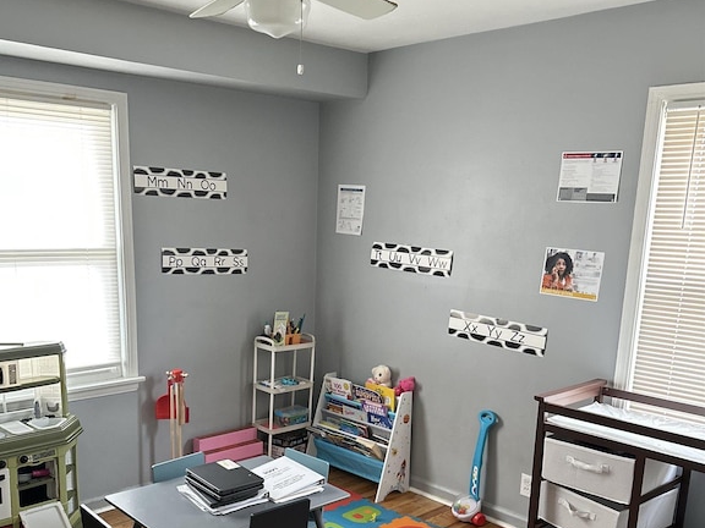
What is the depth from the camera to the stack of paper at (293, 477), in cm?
311.1
